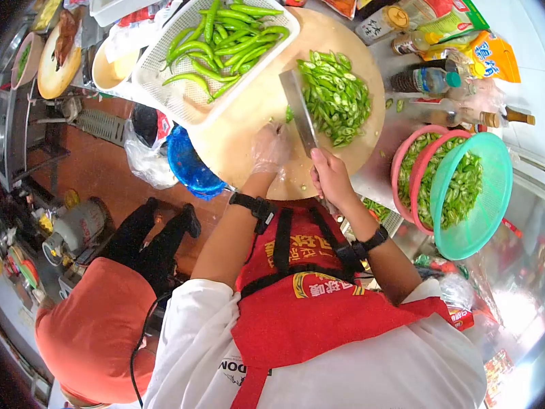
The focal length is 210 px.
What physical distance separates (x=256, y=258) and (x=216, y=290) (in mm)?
156

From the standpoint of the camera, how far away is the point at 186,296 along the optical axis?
27.8 centimetres

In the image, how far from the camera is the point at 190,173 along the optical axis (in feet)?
3.314

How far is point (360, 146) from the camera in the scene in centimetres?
46.2

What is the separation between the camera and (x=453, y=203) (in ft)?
1.124

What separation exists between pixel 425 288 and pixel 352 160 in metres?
0.338

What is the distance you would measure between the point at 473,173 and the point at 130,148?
147.6cm

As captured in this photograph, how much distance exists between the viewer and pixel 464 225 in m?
0.362

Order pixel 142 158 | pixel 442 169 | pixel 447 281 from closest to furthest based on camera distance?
pixel 442 169 → pixel 447 281 → pixel 142 158

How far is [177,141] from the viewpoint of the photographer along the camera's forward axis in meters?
0.929

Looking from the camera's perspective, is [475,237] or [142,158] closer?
[475,237]

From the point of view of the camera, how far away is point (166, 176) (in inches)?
48.47

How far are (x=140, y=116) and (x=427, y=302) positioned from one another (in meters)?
1.341

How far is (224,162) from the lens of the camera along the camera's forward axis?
46.9 cm

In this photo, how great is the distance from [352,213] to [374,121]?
25.6 cm

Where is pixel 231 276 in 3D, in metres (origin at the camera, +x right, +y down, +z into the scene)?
(-0.068, 0.120, 0.331)

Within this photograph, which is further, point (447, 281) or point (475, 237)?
point (447, 281)

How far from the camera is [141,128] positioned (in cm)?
92.6

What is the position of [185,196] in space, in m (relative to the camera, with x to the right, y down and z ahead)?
(-0.652, -0.059, 1.488)

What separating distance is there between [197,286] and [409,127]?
643 millimetres

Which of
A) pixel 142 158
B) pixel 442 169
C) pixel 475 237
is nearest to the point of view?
pixel 442 169

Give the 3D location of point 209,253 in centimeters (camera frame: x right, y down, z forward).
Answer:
(-10.0, 7.7, 32.0)
